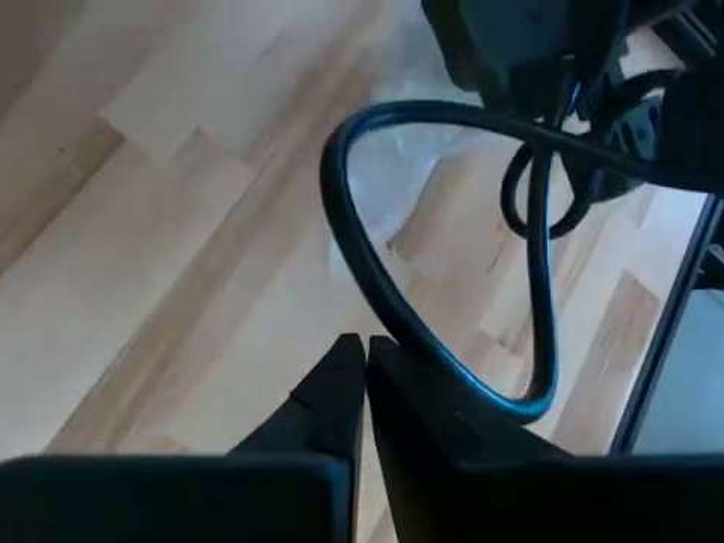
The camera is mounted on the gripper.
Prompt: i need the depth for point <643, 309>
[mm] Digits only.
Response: 401

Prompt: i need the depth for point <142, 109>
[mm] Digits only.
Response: 269

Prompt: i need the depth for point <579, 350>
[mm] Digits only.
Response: 370

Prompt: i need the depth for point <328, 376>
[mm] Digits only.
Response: 80

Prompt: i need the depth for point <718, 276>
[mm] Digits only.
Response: 639

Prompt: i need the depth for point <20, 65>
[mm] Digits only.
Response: 247

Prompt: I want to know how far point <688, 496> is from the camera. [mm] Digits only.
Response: 37

